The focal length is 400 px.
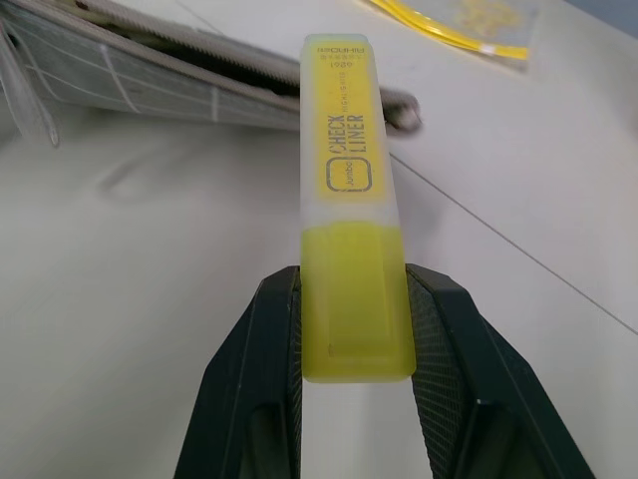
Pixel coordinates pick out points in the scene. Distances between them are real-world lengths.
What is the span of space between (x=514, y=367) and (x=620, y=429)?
16.9 centimetres

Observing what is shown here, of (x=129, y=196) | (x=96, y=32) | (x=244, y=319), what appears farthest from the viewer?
(x=129, y=196)

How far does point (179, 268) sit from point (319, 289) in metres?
0.107

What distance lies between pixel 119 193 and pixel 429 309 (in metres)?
0.168

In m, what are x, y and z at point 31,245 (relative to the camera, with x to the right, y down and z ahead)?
(-0.122, 0.003, 0.168)

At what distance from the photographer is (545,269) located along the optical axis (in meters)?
0.222

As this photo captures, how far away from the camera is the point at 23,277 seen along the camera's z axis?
0.528 ft

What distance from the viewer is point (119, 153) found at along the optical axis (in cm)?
20.1

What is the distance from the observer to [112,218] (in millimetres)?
183

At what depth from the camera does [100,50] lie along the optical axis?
141 millimetres

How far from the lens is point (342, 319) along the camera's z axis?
3.31 inches

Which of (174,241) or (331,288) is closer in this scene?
(331,288)

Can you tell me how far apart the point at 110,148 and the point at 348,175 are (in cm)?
15.4

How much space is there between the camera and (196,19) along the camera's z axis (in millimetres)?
286

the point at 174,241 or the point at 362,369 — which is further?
the point at 174,241

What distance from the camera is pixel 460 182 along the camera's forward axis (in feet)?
0.810

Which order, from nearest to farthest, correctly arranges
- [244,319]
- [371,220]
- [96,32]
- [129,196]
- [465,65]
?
1. [244,319]
2. [371,220]
3. [96,32]
4. [129,196]
5. [465,65]

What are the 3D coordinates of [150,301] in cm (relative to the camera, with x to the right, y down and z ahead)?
(-6.9, 2.6, 16.6)

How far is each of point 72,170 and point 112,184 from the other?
0.020 metres

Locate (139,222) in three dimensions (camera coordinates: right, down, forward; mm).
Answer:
(-82, -8, 184)

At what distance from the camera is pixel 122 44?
5.47 inches

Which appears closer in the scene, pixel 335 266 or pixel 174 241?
pixel 335 266

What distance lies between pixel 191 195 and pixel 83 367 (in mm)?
90
